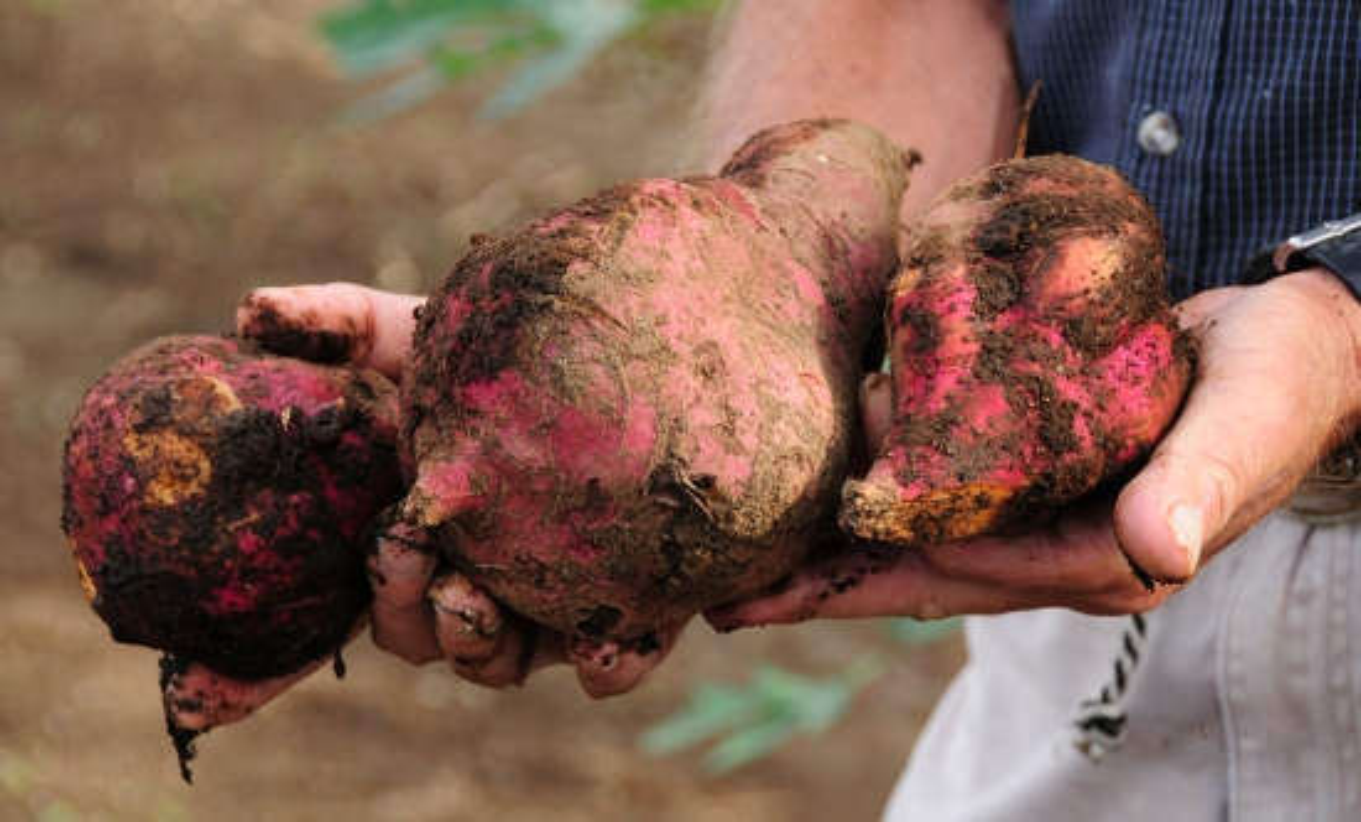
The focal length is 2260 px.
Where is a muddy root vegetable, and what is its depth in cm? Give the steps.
Position in the image: (656, 385)
Edge pixels: (468, 573), (894, 147)
Apparent span = sqrt((894 - 468)^2 + (573 - 147)^2) = 602 px
Real span: about 18.0 cm
Depth = focal length * real span / apparent span = 2260 * 18.0 / 602 = 67.6 cm
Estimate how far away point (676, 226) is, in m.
0.69
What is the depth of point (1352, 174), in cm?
77.6
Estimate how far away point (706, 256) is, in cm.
69.1
